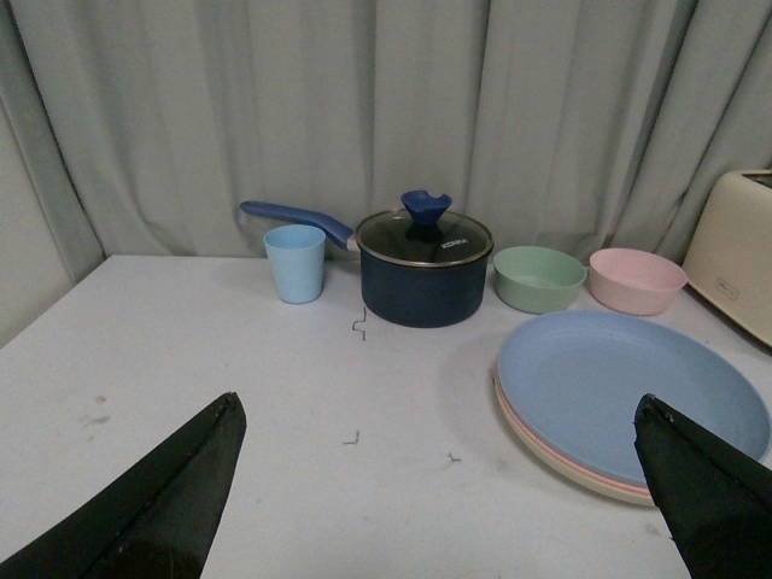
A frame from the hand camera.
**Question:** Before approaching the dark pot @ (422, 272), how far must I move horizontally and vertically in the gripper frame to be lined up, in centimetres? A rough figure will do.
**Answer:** right 3 / down 17

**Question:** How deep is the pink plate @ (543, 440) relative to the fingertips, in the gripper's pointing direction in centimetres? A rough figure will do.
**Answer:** 20

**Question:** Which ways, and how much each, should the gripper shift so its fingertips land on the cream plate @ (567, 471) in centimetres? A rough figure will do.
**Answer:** right 13 / down 24 / forward 18

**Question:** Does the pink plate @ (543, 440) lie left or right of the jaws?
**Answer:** right

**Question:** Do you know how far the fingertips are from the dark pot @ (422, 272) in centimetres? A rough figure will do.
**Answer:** 44

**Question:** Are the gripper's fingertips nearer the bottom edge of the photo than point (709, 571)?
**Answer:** no

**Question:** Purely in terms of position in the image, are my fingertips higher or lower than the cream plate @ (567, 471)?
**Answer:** higher

